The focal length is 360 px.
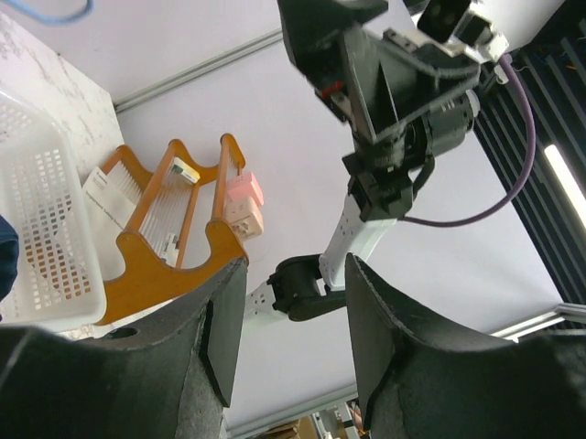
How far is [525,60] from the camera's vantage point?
222.4cm

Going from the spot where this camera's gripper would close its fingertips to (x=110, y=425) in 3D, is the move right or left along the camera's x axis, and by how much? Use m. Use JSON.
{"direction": "left", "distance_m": 0.025}

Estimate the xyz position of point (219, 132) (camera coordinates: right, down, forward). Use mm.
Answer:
(-239, -268, 1081)

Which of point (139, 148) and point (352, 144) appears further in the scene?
point (139, 148)

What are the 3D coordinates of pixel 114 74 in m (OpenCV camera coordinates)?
(-0.523, -0.417, 1.012)

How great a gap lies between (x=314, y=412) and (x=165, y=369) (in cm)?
96.4

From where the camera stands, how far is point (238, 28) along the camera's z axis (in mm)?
1019

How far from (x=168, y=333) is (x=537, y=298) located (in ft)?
3.441

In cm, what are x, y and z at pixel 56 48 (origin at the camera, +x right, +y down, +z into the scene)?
(-59.0, -42.0, 86.5)

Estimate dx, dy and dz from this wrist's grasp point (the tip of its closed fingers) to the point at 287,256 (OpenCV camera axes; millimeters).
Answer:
(-30, 80, 843)

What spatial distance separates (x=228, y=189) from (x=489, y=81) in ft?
8.691

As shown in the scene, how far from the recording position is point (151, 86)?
3.625ft

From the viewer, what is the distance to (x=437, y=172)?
97.6 cm

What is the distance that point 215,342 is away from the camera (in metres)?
0.095

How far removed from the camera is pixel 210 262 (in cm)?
60.3

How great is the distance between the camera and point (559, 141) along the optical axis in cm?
225.4

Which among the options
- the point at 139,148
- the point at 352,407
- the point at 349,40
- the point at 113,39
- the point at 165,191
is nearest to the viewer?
the point at 349,40

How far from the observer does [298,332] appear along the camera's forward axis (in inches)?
37.52

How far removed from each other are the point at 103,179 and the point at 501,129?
9.544 ft

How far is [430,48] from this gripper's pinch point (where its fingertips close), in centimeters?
21.9

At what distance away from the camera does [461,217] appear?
948mm

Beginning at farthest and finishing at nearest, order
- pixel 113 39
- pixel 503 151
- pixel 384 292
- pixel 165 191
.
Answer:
pixel 503 151
pixel 113 39
pixel 165 191
pixel 384 292

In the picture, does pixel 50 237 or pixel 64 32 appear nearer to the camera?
pixel 50 237

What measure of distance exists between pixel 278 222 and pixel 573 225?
2.448 metres

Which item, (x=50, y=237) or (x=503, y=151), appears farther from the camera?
(x=503, y=151)

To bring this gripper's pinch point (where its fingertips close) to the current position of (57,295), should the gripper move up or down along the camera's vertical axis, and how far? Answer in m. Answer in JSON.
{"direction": "down", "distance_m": 0.093}

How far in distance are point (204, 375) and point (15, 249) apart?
0.316 meters
